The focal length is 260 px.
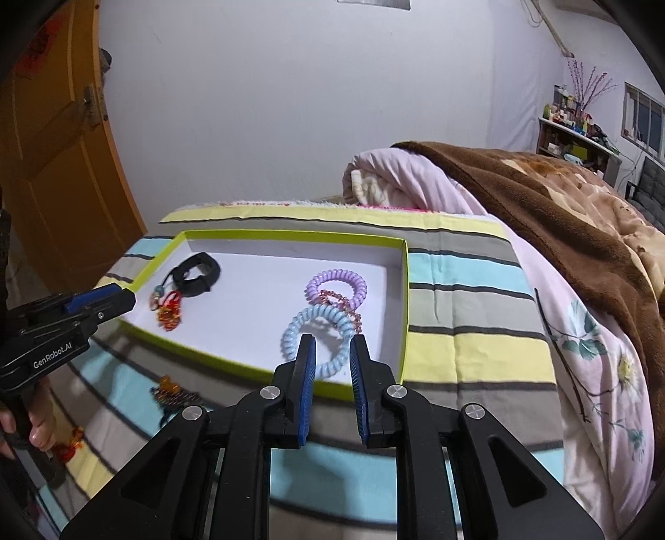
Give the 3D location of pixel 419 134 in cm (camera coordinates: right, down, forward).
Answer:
(50.0, -80.6, 120.0)

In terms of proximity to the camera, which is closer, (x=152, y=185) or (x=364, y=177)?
(x=364, y=177)

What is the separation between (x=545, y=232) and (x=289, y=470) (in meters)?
0.546

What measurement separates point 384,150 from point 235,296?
0.526 metres

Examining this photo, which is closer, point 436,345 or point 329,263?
point 436,345

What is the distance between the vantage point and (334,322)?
7.29 inches

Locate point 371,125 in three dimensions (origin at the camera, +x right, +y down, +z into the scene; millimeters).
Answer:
(211, -782, 1122)

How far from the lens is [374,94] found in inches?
39.86

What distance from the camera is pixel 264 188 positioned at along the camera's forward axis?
1.213 m

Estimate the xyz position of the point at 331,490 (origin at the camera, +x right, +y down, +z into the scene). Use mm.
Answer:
(0, 127, 115)

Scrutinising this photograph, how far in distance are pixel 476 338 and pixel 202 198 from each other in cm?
132.4

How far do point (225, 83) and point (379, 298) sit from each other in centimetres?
117.8

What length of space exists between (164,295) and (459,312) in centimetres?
30.5

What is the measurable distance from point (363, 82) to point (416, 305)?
4.023 ft

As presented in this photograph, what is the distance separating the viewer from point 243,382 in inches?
6.85

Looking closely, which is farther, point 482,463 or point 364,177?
point 364,177

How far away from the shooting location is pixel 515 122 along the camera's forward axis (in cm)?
121.9

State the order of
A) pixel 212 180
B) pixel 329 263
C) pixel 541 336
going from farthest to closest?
pixel 212 180
pixel 329 263
pixel 541 336

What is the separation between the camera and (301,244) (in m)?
0.269

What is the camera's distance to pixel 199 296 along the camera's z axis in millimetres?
245

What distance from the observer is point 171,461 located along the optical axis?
4.8cm

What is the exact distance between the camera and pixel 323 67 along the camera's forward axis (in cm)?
87.6

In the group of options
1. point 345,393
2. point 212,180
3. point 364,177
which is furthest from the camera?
point 212,180
